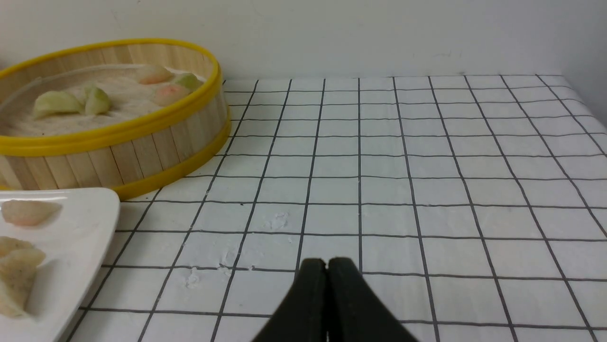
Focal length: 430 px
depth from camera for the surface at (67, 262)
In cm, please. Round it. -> 33 cm
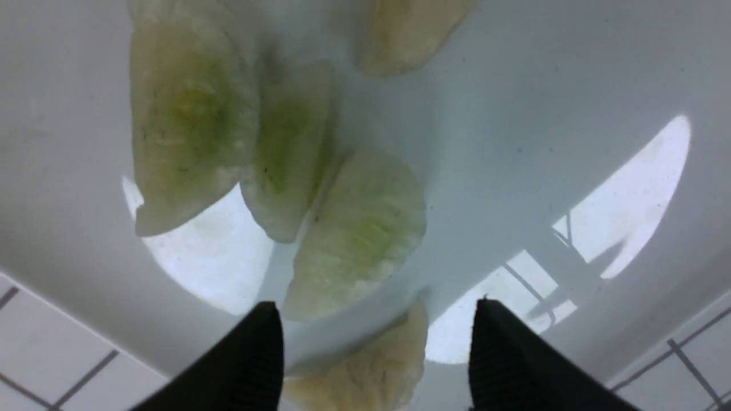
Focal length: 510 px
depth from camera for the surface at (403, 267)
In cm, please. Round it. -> 18 cm
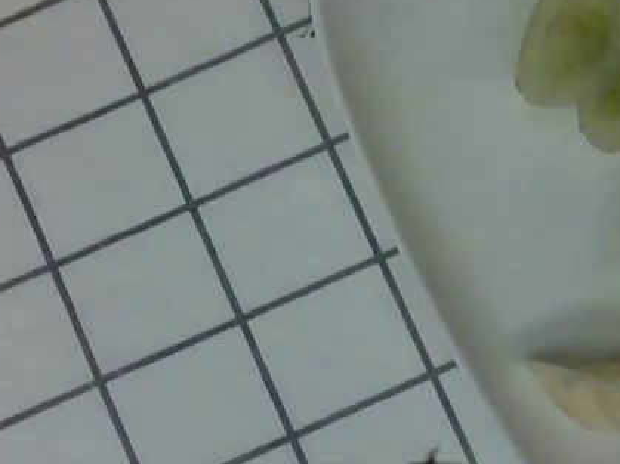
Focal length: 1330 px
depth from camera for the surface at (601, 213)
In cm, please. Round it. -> 41 cm
